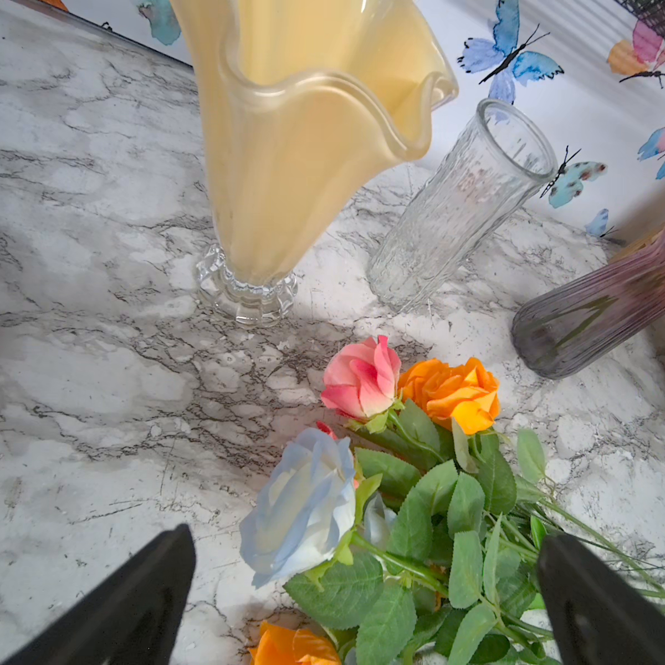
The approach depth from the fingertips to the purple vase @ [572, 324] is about 313 mm.
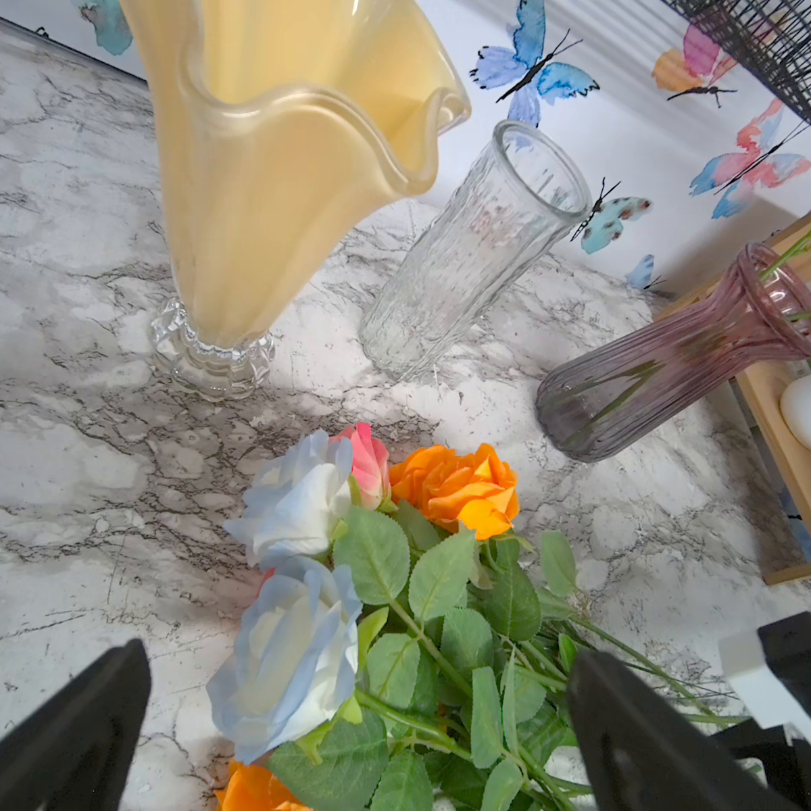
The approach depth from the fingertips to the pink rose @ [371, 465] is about 148 mm.
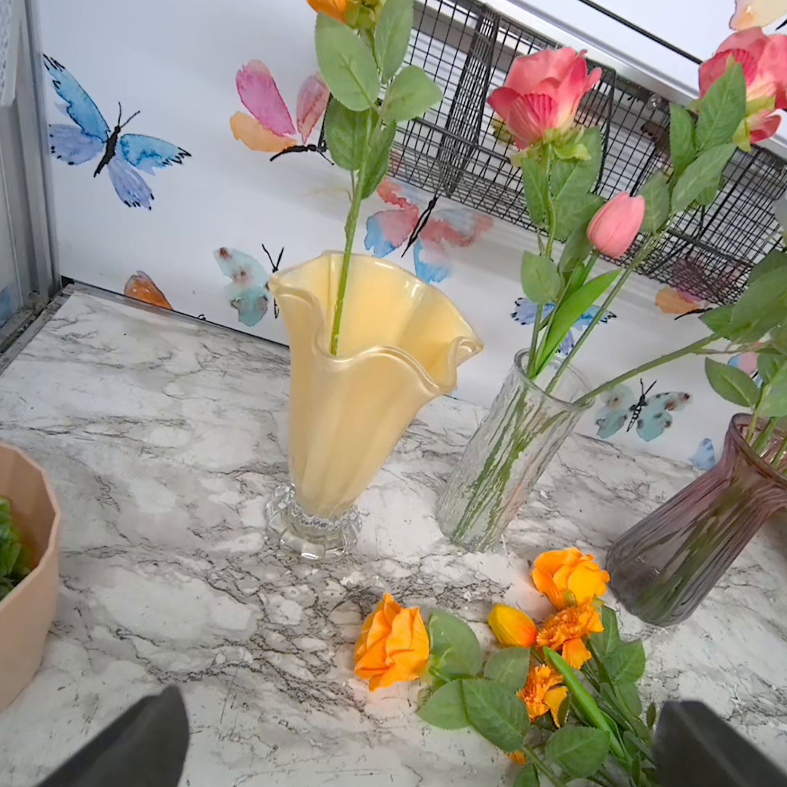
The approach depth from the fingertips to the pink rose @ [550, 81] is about 373 mm.
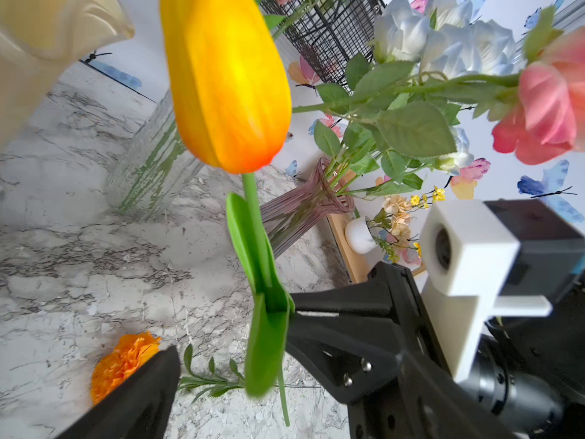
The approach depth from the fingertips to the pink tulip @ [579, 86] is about 93 mm.
